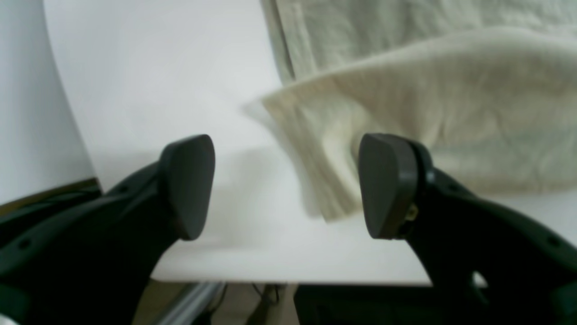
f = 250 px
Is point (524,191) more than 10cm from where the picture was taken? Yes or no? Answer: Yes.
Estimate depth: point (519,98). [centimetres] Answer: It's about 14.0cm away.
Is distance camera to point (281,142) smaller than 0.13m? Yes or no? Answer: No.
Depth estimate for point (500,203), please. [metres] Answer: Somewhere near 0.156m.
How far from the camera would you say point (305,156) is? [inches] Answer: Approximately 7.9in.
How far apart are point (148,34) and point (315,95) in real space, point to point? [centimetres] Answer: About 17.2cm, straight-line.
